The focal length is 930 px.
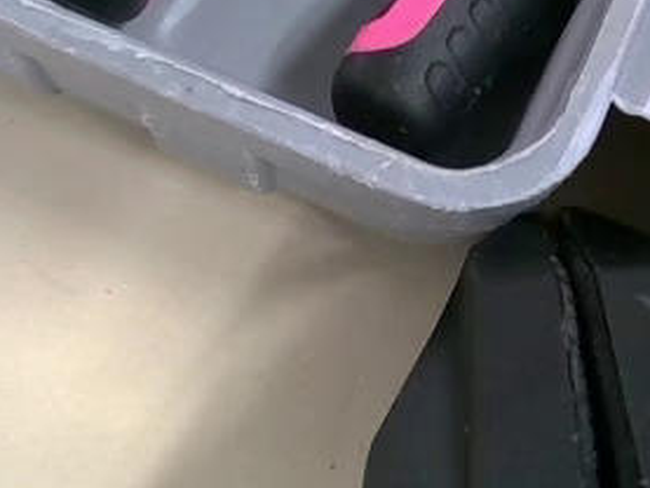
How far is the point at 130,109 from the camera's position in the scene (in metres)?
0.09

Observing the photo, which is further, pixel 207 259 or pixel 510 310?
pixel 207 259

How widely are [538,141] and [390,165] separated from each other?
1.3cm

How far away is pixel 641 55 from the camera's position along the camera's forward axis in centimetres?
8.1

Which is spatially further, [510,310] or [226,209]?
[226,209]

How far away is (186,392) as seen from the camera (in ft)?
0.30

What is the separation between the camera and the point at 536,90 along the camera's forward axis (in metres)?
0.09

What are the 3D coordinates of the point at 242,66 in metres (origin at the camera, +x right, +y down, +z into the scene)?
(-0.009, -0.019, 0.099)

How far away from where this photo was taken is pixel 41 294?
0.10m

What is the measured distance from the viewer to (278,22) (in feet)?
0.33

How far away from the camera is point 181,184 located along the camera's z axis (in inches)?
3.84

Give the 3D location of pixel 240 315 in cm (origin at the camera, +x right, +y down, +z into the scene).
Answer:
(-0.8, 0.7, 9.4)

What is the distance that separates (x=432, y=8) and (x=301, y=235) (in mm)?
27

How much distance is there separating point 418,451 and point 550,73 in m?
0.04

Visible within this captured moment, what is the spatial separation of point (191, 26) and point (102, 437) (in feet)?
0.14

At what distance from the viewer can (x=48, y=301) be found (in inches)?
3.76

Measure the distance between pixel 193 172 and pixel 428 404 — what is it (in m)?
0.04

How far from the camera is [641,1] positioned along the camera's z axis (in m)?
0.08

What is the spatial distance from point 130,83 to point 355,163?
21 millimetres

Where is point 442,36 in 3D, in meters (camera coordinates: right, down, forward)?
(0.011, -0.019, 0.082)
